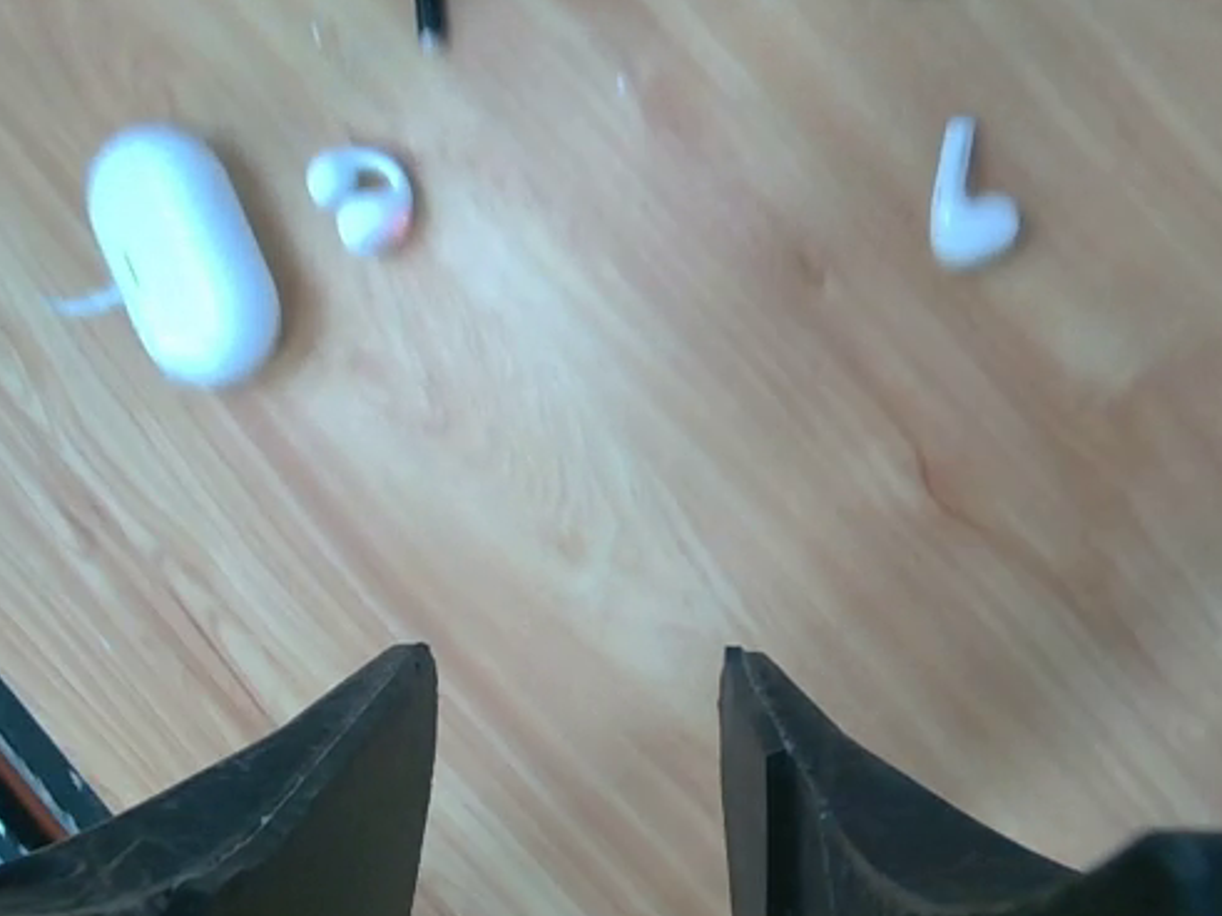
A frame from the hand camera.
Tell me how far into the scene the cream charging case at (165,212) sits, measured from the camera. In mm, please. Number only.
266

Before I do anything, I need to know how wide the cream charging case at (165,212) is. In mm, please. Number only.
38

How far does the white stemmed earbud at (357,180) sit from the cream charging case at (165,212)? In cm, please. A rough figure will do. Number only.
5

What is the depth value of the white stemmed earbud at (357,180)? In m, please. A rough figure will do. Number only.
0.27

